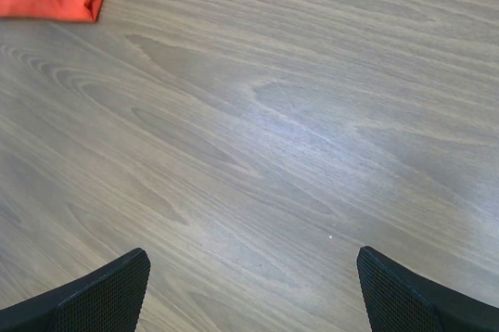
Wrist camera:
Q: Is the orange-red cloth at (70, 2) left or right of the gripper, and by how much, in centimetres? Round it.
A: 22 centimetres to the left or so.
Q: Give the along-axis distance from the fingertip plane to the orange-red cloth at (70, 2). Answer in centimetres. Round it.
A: The orange-red cloth at (70, 2) is 38 centimetres ahead.
